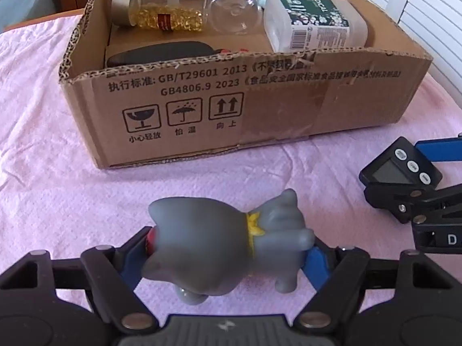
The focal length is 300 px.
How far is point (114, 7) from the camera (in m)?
0.246
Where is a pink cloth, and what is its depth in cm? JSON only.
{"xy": [7, 152], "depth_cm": 18.9}
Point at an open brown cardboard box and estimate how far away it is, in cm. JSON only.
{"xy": [270, 108], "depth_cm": 18.2}
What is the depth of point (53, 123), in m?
0.212
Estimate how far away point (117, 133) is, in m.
0.165
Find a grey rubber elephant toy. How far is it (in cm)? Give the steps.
Pixel: (230, 241)
Endpoints: (224, 202), (230, 292)
Size in the image = √((230 - 224)² + (292 - 202)²) = 90 px
Real size ≈ 3.9 cm
Distance from the camera = focal length · real size / size in the image = 300 · 3.9 / 90 = 13.0 cm
